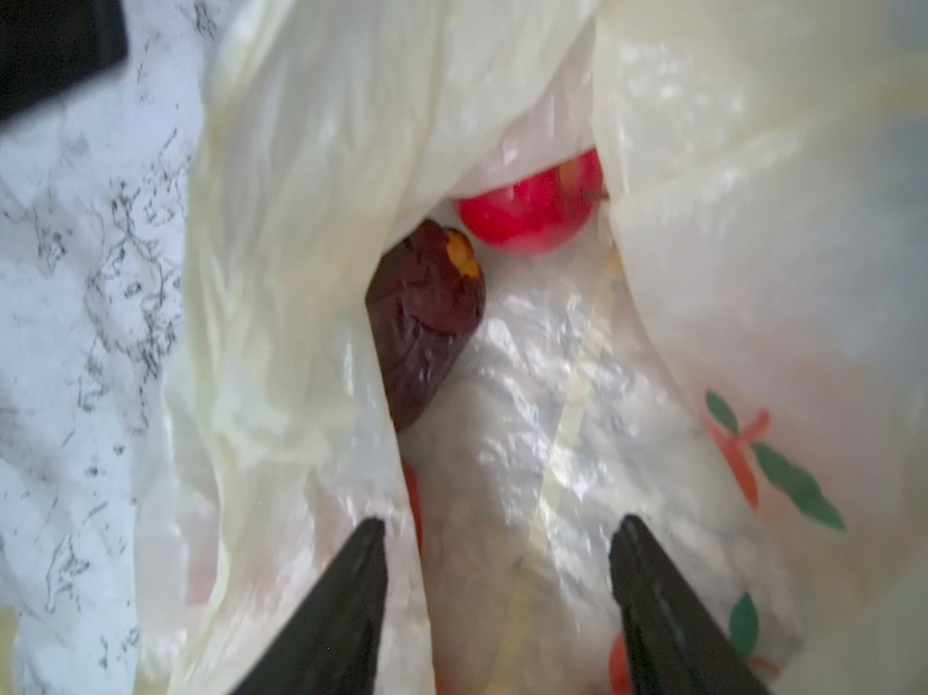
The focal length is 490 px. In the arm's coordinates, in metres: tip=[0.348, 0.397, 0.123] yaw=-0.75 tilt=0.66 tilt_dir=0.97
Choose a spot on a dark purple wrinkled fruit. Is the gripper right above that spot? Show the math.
Dark purple wrinkled fruit: at (421, 311)
Spot straight below the gripper: (536, 464)
Gap right in the image: about -0.034 m
Gap up in the image: about 0.053 m
Image right, in the arm's axes = (cos(yaw), sin(yaw)) = (cos(-0.75), sin(-0.75)) = (0.732, -0.682)
Image up, in the arm's axes = (-sin(yaw), cos(yaw)) = (0.682, 0.732)
Move = gap right * image right + gap up * image up = -0.034 * (0.732, -0.682) + 0.053 * (0.682, 0.732) = (0.011, 0.062) m
Target = tip + move = (0.348, 0.397) + (0.011, 0.062) = (0.359, 0.459) m
Length of the move = sqrt(0.011^2 + 0.062^2) = 0.063 m
Lined up (within 0.02 m)? 0.063 >= 0.02, so no
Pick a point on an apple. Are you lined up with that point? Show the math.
Apple: at (527, 205)
Spot straight below the gripper: (536, 464)
Gap right in the image: about 0.002 m
Gap up in the image: about 0.085 m
Image right, in the arm's axes = (cos(yaw), sin(yaw)) = (cos(-0.75), sin(-0.75)) = (0.732, -0.682)
Image up, in the arm's axes = (-sin(yaw), cos(yaw)) = (0.682, 0.732)
Move = gap right * image right + gap up * image up = 0.002 * (0.732, -0.682) + 0.085 * (0.682, 0.732) = (0.059, 0.061) m
Target = tip + move = (0.348, 0.397) + (0.059, 0.061) = (0.407, 0.458) m
Length of the move = sqrt(0.059^2 + 0.061^2) = 0.085 m
Lined up (within 0.02 m)? 0.085 >= 0.02, so no
